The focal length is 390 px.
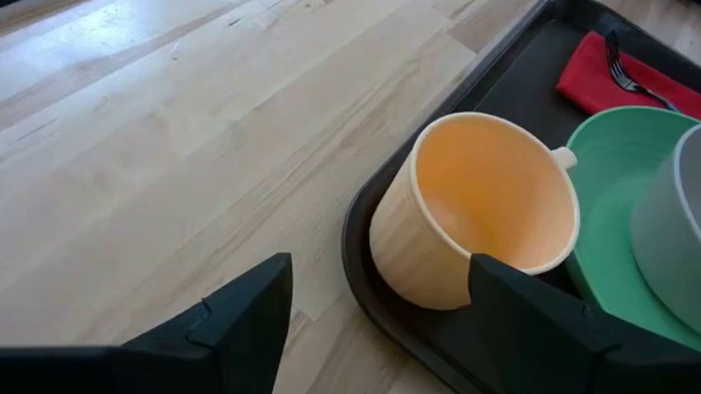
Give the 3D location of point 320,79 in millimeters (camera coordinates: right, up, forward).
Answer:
(-24, 95, 315)

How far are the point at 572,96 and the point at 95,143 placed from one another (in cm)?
39.3

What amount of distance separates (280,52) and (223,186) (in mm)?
134

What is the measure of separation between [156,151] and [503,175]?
217 mm

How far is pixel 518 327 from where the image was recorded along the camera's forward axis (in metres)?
0.081

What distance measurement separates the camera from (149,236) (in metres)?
0.226

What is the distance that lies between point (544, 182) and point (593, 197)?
0.459 ft

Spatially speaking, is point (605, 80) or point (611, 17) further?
point (611, 17)

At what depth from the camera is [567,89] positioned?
1.194ft

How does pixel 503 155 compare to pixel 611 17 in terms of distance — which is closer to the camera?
pixel 503 155

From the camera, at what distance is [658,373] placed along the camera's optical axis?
1.94 inches

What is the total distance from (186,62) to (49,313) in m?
0.191

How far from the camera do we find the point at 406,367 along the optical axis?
0.729 ft

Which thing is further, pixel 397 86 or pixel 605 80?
pixel 605 80

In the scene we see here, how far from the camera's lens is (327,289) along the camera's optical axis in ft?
0.770

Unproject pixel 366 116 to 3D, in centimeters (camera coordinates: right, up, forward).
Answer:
(1.2, 6.3, 30.7)

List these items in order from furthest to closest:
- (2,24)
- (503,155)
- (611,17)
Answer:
(611,17)
(2,24)
(503,155)

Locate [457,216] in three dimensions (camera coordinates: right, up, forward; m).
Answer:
(0.071, -0.013, 0.260)

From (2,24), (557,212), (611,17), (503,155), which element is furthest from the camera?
(611,17)

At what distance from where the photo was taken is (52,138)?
242 millimetres

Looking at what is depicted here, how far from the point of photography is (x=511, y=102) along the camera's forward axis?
34.8 centimetres

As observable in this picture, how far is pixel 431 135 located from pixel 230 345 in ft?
0.495

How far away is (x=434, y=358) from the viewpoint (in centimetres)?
20.9
